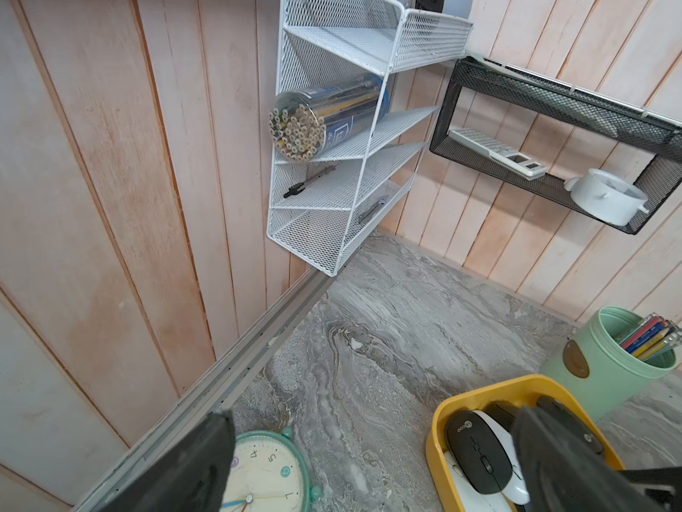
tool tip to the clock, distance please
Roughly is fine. about 33 cm
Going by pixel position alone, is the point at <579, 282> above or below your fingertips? above
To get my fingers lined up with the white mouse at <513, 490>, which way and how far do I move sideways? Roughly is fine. right 4 cm
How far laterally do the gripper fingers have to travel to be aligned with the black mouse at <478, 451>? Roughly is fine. right 12 cm
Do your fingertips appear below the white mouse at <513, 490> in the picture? no
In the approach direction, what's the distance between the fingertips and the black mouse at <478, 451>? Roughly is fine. about 15 cm
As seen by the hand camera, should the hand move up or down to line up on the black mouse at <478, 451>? down
